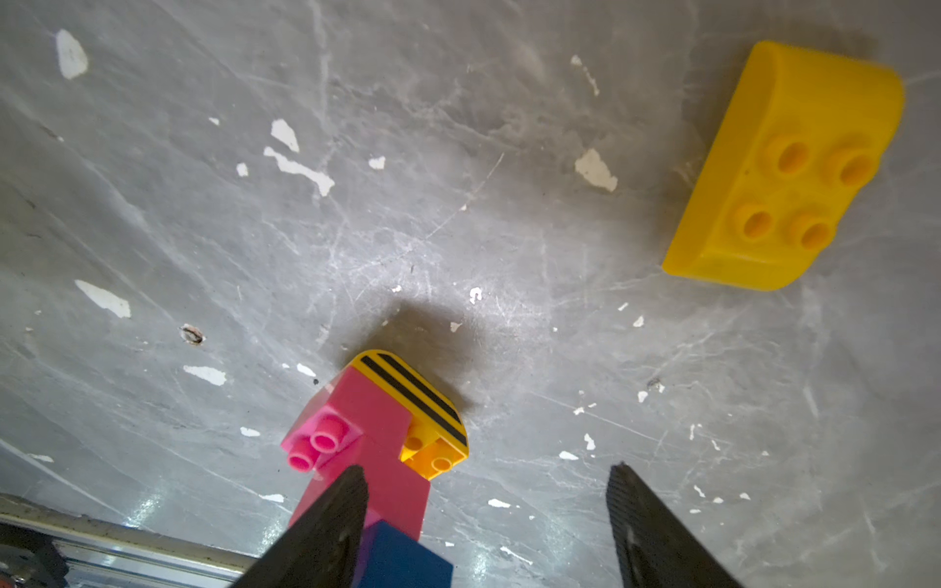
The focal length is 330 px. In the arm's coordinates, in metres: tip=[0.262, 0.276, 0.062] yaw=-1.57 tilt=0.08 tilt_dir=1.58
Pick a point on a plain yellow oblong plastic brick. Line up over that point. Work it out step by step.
Plain yellow oblong plastic brick: at (811, 119)
Going straight down, the gripper lands at: (492, 357)
Error right in the picture ≈ 0.081 m
Error up in the picture ≈ 0.088 m
Picture right, in the arm's axes = (cos(yaw), sin(yaw)) = (cos(-1.57), sin(-1.57)) = (0.001, -1.000)
Picture up, in the arm's axes = (-sin(yaw), cos(yaw)) = (1.000, 0.001)
Move = error right × picture right + error up × picture up = 0.081 × (0.001, -1.000) + 0.088 × (1.000, 0.001) = (0.088, -0.081) m
Target = tip + move = (0.262, 0.276) + (0.088, -0.081) = (0.350, 0.195) m
Distance to move = √(0.088² + (-0.081)²) = 0.120 m
Lined up before the move (within 0.02 m)? 0.120 ≥ 0.02, so no
